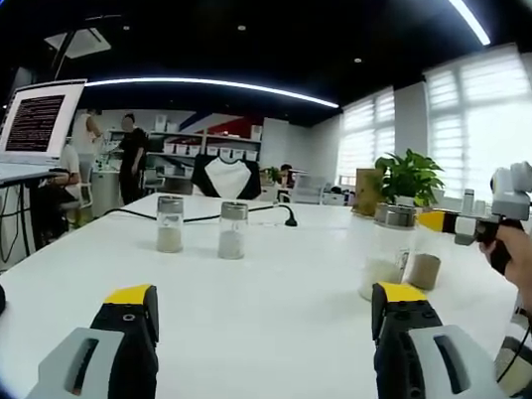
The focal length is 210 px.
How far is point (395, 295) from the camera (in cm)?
8.4
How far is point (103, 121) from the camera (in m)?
3.899
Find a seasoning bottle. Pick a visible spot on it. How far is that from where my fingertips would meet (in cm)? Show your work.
Where the fingertips would meet: pixel (263, 276), depth ≈ 12.4 cm
Seasoning bottle: pixel (234, 212), depth ≈ 31.5 cm
Forward = object depth - fingertip depth = 31.5 - 12.4 = 19.1 cm
Right of the fingertips ≈ -4.7 cm
Down from the fingertips ≈ -2.4 cm
Distance = sqrt(forward^2 + right^2 + down^2) = sqrt(19.1^2 + (-4.7)^2 + (-2.4)^2) = 19.8 cm
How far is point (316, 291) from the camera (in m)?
0.239
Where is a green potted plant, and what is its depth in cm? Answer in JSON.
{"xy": [411, 177], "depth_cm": 76.9}
